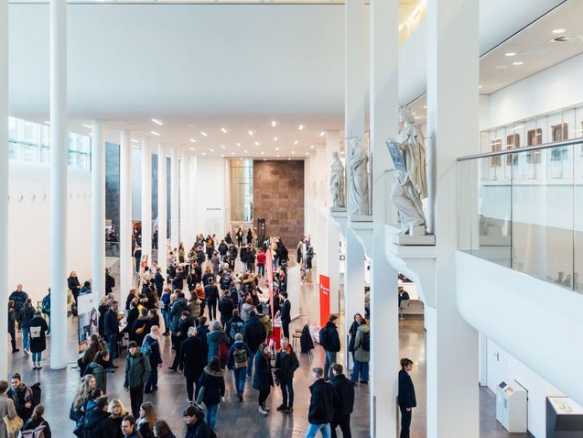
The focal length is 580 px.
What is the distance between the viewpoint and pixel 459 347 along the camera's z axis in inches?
233

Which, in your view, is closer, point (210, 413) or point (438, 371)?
point (438, 371)

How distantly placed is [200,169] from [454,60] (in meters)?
40.3

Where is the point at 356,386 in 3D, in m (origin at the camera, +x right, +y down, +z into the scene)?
(1.36, 3.50, 12.45)

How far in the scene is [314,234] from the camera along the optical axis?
100 ft

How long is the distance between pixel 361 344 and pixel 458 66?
24.5 feet

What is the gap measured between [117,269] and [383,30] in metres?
24.3

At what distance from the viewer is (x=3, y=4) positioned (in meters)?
9.79

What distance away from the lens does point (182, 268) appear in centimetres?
2104

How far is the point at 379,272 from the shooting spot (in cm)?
1000

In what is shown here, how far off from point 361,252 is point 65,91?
305 inches

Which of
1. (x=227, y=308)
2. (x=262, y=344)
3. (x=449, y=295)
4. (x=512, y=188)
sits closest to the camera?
(x=512, y=188)

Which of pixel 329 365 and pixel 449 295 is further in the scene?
pixel 329 365

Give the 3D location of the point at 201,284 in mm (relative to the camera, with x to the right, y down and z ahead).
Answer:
(-3045, 2207, 19836)

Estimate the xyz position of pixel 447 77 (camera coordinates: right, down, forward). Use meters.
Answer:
(1.56, -1.42, 5.82)

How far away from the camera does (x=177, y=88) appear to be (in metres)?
16.7

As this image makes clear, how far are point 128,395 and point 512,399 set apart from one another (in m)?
7.08

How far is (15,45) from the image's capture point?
52.3 feet

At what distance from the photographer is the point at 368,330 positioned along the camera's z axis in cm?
1184

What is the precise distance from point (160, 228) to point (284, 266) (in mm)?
8651

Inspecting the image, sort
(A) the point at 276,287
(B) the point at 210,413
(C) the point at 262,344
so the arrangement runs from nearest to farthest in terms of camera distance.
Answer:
1. (B) the point at 210,413
2. (C) the point at 262,344
3. (A) the point at 276,287

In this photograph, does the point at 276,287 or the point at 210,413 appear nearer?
the point at 210,413

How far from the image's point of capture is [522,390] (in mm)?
10235
